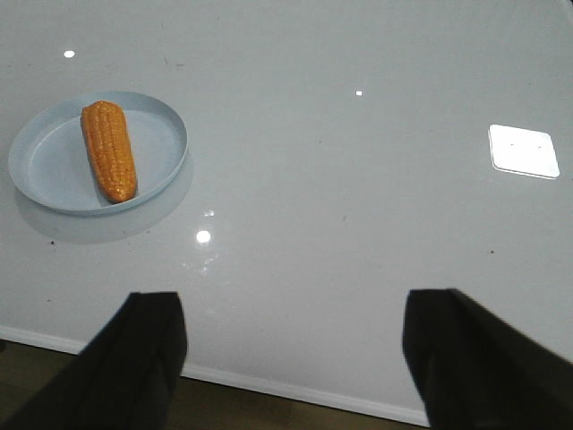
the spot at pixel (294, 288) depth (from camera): 0.413 metres.
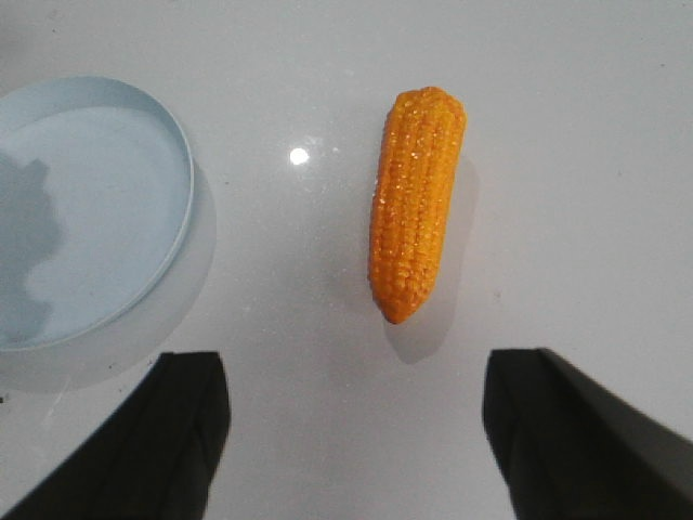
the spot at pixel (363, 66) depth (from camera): 0.367 metres.
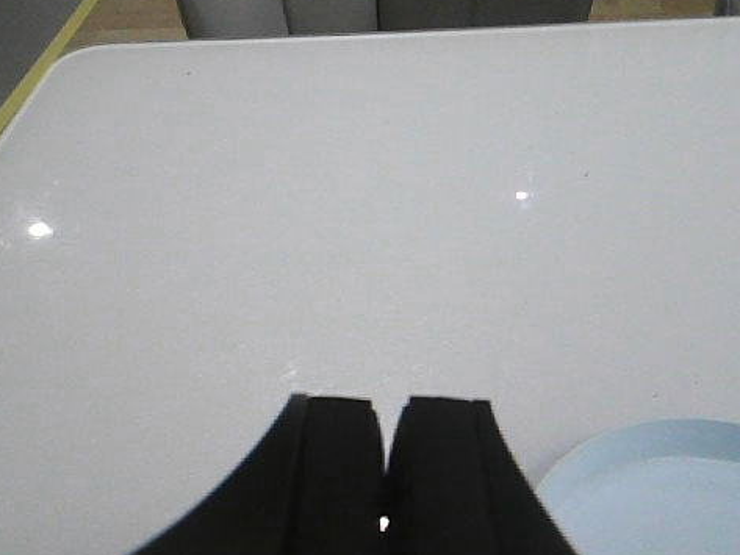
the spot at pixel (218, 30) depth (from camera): 0.889 metres.
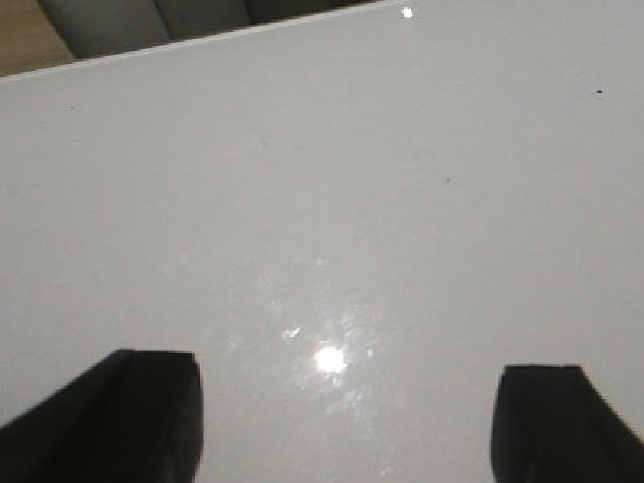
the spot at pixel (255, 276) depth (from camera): 0.569 metres.
